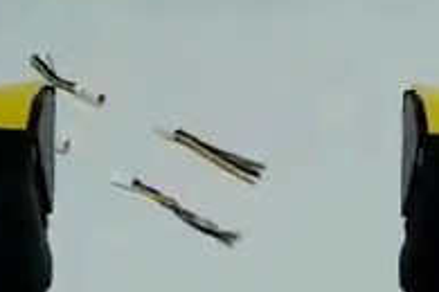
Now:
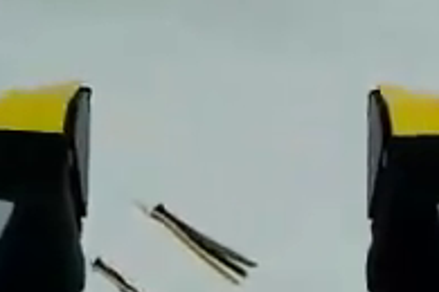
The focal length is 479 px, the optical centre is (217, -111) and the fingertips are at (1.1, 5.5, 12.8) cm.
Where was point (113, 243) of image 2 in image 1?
[143, 164]
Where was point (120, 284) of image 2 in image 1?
[155, 195]
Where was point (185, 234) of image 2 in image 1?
[205, 150]
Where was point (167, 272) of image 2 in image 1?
[195, 182]
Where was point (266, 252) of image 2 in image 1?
[272, 157]
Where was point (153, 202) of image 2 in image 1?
[172, 128]
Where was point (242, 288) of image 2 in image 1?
[257, 187]
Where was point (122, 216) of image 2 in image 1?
[147, 143]
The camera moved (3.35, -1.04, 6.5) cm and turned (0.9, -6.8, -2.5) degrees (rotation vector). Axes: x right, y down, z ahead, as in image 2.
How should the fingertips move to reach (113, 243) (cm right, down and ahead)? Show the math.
In image 1: (143, 164)
Lens distortion: too large to triangulate
Depth by eye ≈ 20.6 cm
Right of the camera ≈ -5.8 cm
Down from the camera ≈ 19.6 cm
From the fingertips = (right, down, depth) - fingertips = (-5.8, 19.6, 20.6) - (1.1, 5.5, 12.8) = (-6.9, 14.1, 7.8) cm
Is that point where the fingertips would close? no
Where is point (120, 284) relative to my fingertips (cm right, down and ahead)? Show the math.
In image 1: (155, 195)
Lens distortion: too large to triangulate
Depth by eye ≈ 17.9 cm
Right of the camera ≈ -5.0 cm
Down from the camera ≈ 20.3 cm
From the fingertips = (right, down, depth) - fingertips = (-5.0, 20.3, 17.9) - (1.1, 5.5, 12.8) = (-6.1, 14.8, 5.1) cm
Is that point where the fingertips would close? no
